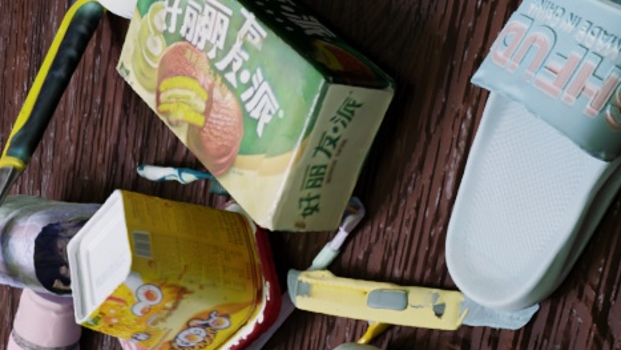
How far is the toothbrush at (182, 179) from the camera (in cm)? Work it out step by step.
Edge pixels: (136, 170), (226, 190)
True size parallel to the image plane ≈ 7.1 cm
Size in pixels = √((226 - 136)² + (190 - 170)²) = 92 px
Focal length ≈ 1220 px
Depth = focal length · true size / size in pixels = 1220 · 7.1 / 92 = 94.2 cm
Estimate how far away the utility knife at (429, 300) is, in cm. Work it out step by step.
Edge pixels: (288, 287), (525, 324)
True size parallel to the image plane ≈ 15.6 cm
Size in pixels = √((525 - 288)² + (324 - 287)²) = 240 px
Depth = focal length · true size / size in pixels = 1220 · 15.6 / 240 = 79.3 cm
